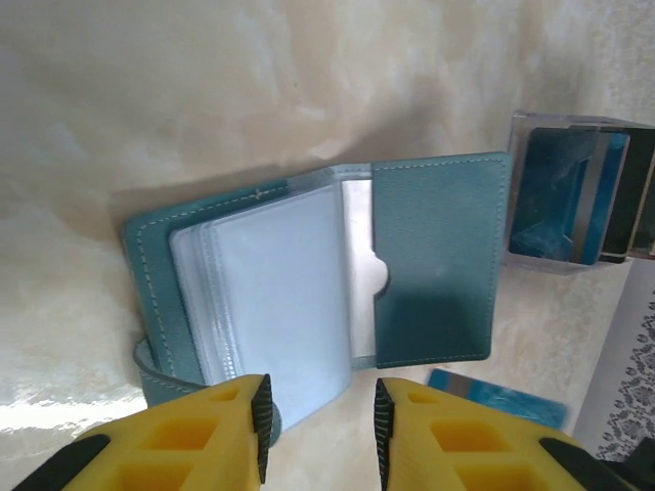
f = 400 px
- camera to the point at [496, 276] distance pls
Report lengths in centimetres. Round it.
- Looks like 19 cm.
- Which would the camera see as farther away: the point at [159, 180] or the point at [368, 273]?
- The point at [368, 273] is further away.
- Need the closer of the point at [114, 213] and the point at [415, 107] to the camera.
- The point at [114, 213] sits closer.
- i need the depth for the point at [138, 224]
Report lengths in centimetres. Round it.
- About 12 cm from the camera.
- What is the direct line distance between the point at [368, 273] and the point at [138, 224], in centimetres? Round it.
- I'd say 10 cm.
- The point at [415, 107] to the point at [159, 180], how far, in centimetres? Round it.
- Straight line: 13 cm.
- Not the pixel distance, the real one: how far is the point at [114, 213] from the point at [496, 276], in centimetres? Round it.
- Around 16 cm.
